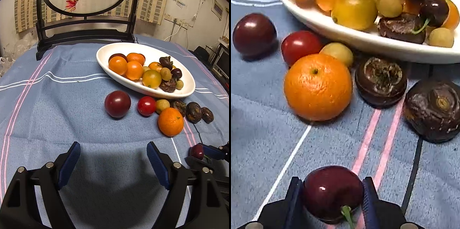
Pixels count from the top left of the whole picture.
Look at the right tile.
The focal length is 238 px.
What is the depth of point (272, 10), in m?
0.245
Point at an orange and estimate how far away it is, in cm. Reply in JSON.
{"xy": [318, 88], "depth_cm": 13.5}
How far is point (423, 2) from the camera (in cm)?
17.3
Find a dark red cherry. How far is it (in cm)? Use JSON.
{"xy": [331, 196], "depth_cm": 10.6}
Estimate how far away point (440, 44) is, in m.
0.179
